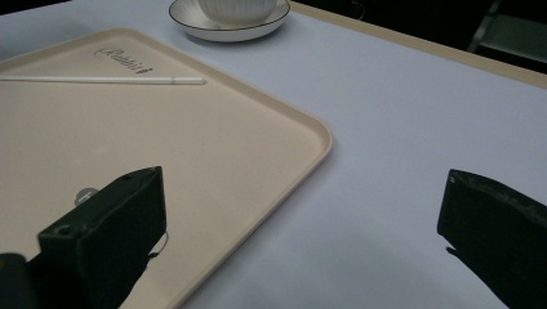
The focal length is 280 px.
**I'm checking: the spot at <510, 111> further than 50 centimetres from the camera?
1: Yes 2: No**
2

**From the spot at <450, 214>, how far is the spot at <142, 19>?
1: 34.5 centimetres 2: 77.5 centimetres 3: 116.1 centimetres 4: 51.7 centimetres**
4

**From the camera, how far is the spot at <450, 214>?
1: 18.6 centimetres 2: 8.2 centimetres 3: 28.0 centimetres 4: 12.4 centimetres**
2

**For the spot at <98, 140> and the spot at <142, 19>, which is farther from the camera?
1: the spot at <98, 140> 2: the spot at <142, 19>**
2

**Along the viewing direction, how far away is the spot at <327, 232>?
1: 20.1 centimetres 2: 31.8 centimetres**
1

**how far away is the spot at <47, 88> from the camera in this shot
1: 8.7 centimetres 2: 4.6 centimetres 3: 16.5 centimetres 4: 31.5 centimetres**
4

